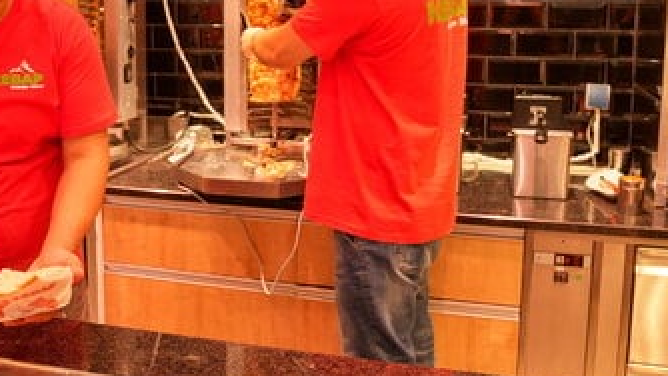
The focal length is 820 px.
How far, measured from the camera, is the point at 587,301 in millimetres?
2582

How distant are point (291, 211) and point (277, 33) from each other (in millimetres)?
680

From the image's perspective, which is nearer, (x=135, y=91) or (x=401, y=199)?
(x=401, y=199)

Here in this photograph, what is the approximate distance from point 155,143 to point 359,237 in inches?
58.8

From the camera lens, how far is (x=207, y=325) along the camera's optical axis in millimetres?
2859

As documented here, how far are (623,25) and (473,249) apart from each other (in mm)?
1159

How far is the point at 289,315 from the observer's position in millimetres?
2782

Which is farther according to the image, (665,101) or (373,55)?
(665,101)

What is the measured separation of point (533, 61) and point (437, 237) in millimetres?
1270

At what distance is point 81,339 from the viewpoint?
1363 millimetres

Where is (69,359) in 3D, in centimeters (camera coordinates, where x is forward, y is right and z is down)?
(126, -41, 26)

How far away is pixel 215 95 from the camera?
351 cm

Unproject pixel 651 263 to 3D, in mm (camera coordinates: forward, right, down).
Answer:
(2523, 907, 208)

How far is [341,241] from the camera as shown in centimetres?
230

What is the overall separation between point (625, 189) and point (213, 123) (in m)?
1.67

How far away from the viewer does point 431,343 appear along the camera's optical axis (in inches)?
95.8

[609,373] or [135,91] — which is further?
[135,91]

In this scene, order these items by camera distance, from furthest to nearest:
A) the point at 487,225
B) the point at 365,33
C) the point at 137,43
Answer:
the point at 137,43, the point at 487,225, the point at 365,33

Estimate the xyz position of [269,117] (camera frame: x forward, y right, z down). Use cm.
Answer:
(295, -24, -26)

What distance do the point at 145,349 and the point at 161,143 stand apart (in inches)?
87.1

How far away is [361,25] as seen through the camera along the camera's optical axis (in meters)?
2.08

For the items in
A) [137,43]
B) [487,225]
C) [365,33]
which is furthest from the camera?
[137,43]

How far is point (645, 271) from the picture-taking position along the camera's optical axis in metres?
2.53
